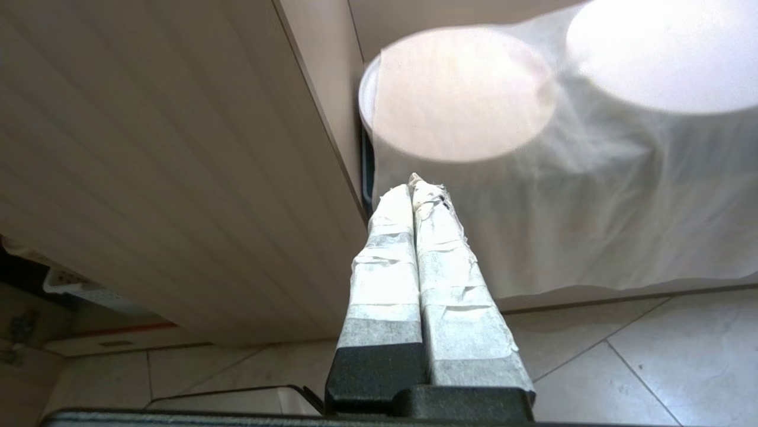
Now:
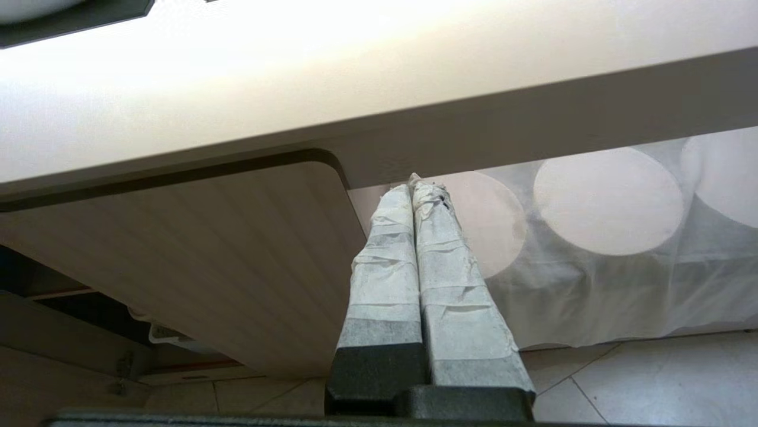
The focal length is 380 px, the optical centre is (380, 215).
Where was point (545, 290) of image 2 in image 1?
[589, 179]
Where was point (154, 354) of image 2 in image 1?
[71, 316]
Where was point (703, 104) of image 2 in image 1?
out of view
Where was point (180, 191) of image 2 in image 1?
out of view
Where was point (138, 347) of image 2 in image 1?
[48, 306]
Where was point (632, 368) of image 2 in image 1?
[689, 328]
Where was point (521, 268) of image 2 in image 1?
[552, 143]
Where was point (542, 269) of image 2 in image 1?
[584, 147]
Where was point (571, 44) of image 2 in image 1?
out of view
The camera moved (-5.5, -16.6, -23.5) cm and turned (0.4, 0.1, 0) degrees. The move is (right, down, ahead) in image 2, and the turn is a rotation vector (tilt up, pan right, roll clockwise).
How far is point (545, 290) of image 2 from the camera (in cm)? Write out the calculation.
Same point in image 1: (589, 179)
Lens distortion: small
With the camera's turn undone = (589, 179) rotated by (-0.4, -0.1, 0) degrees = (588, 182)
Disparity in y = 182 − 290 = -108 px
Pixels from centre = 182 − 215 = -33 px
Depth = (focal length × move down − pixels from centre × move ahead) ÷ disparity = (380 × (-16.6) − (-33) × (-23.5)) ÷ (-108) = (-6308 − 775.5) ÷ (-108) = -7083.5 ÷ (-108) = 65.6 cm
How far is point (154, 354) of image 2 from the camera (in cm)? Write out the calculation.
Same point in image 1: (71, 316)
Lens distortion: small
With the camera's turn undone = (71, 316) rotated by (-0.4, -0.1, 0) degrees = (69, 319)
Disparity in x = 69 − 154 = -85 px
Pixels from centre = 69 − 380 = -311 px
Depth = (focal length × move right − pixels from centre × move ahead) ÷ disparity = (380 × (-5.5) − (-311) × (-23.5)) ÷ (-85) = (-2090 − 7308.5) ÷ (-85) = -9398.5 ÷ (-85) = 110.6 cm
